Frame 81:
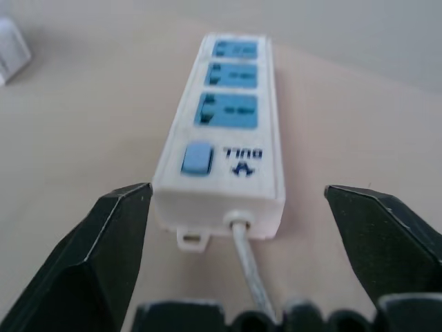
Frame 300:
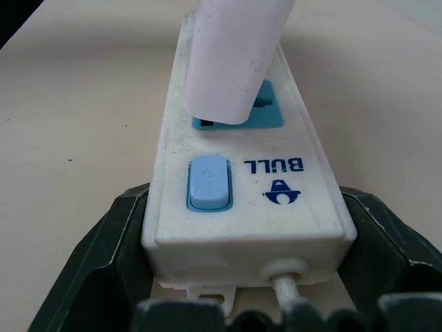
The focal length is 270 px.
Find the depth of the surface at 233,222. 7.0 cm.
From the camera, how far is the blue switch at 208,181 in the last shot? 7.6 cm.
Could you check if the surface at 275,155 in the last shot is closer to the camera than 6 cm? No.
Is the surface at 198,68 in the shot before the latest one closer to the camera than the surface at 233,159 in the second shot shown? No.
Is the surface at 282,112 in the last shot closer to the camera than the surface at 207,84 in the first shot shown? Yes.
